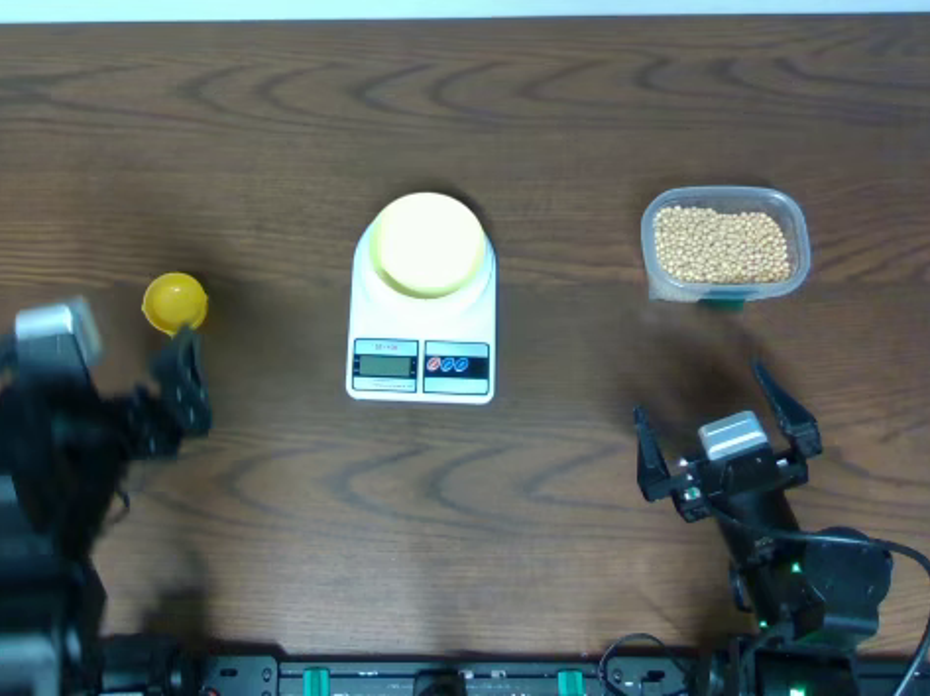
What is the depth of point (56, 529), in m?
0.54
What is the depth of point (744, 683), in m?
0.64
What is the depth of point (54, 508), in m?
0.52
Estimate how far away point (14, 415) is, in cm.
51.2
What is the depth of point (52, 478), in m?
0.51
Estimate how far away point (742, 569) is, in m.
0.69
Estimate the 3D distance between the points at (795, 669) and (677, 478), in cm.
15.5
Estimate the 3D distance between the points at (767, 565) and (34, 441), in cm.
52.3
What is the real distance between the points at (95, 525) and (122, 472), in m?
0.05
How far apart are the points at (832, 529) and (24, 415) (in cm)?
52.2
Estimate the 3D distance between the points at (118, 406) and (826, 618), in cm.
48.0
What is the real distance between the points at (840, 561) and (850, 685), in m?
0.10
